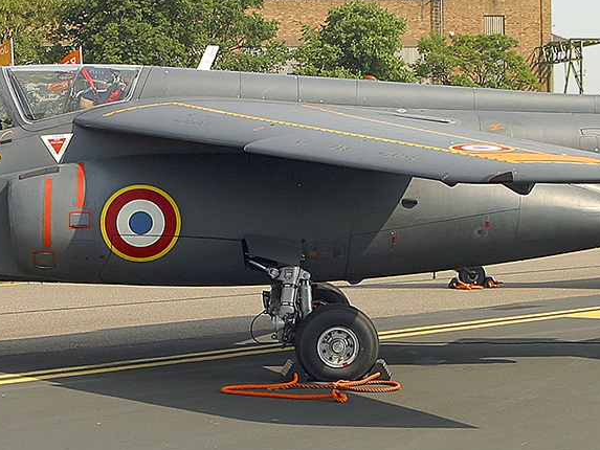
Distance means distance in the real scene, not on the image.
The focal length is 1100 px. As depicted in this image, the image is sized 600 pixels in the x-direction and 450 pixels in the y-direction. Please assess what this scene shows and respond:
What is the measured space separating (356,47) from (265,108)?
59266 millimetres

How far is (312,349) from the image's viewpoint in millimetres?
9747

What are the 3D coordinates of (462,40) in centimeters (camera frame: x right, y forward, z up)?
(1029, 6981, 1172)

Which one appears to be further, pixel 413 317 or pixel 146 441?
pixel 413 317

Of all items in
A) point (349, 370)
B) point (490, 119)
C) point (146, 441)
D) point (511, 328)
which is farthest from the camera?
point (511, 328)

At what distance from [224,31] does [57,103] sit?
180 ft

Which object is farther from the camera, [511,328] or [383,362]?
[511,328]

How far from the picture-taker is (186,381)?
10.2 metres

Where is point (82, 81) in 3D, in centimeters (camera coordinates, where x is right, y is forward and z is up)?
(-211, 1068, 140)

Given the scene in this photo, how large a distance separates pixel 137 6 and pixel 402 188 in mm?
51645

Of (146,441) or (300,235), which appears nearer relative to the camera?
(146,441)

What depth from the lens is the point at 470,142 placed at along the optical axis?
939 cm

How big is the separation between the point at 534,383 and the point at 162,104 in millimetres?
4295

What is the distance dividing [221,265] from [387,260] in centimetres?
160

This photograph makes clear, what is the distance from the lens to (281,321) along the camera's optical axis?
10035 millimetres

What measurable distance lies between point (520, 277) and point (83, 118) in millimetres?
13862

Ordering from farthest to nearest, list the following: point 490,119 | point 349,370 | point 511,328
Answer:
point 511,328, point 490,119, point 349,370

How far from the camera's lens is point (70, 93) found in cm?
1055

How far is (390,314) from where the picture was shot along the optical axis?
52.6 ft

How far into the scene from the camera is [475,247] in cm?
1058

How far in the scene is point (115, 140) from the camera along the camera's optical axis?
33.5ft

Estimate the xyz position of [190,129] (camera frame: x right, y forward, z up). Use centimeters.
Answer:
(-95, 956, 83)

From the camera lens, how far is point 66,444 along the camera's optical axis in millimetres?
7646
